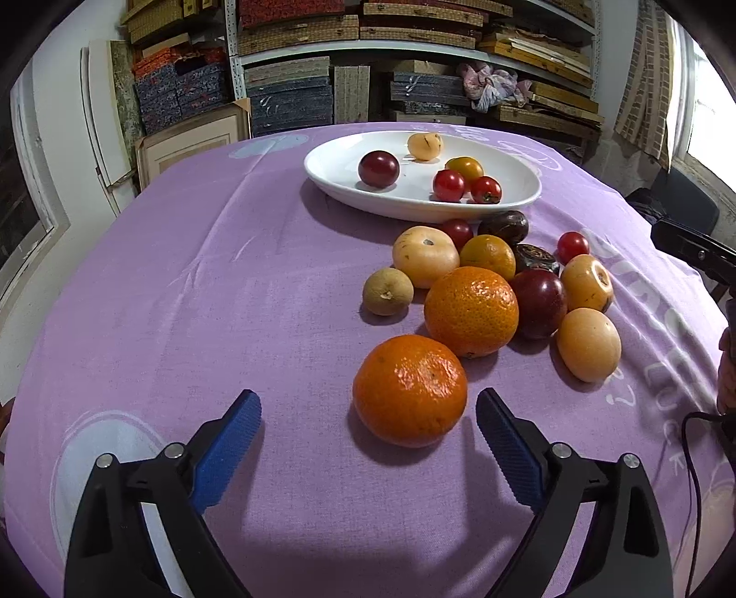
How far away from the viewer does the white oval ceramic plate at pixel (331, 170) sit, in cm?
approximately 29.3 cm
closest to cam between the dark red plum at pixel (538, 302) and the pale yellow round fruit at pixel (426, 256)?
the dark red plum
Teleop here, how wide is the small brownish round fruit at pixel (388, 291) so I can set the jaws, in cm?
approximately 2.9 cm
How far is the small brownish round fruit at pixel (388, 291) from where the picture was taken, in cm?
approximately 15.4 cm
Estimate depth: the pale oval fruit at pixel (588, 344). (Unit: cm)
approximately 12.0 cm
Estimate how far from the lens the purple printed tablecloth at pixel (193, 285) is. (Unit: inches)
approximately 7.8 in
